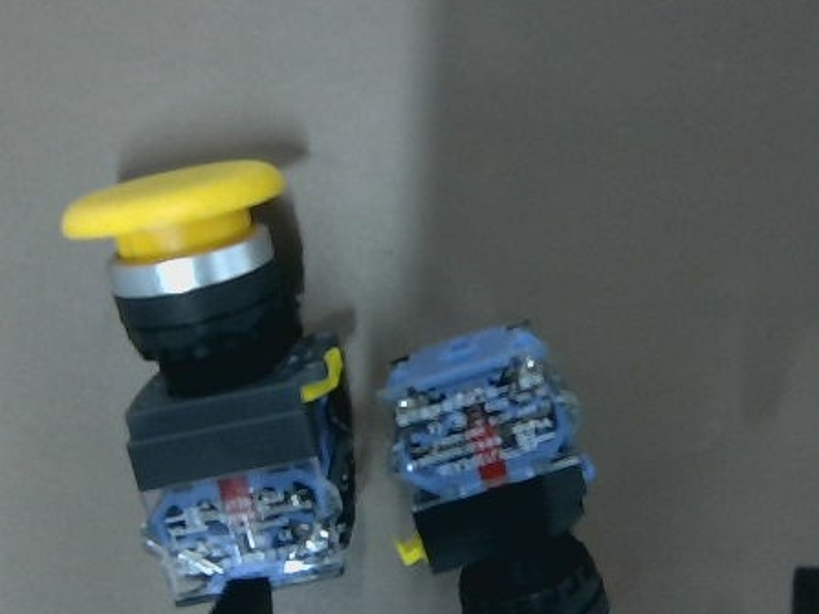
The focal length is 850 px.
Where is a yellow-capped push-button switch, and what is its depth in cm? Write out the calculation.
Position in the image: (184, 211)
Opposite edges: (69, 237), (281, 190)
Apparent span = √((281 - 69)² + (237 - 190)²) = 217 px
True span ≈ 3.9 cm
Distance = focal length × true span / apparent span = 850 × 3.9 / 217 = 15.3 cm
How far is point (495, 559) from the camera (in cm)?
16.2
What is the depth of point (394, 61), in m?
0.17
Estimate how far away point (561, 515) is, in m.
0.16
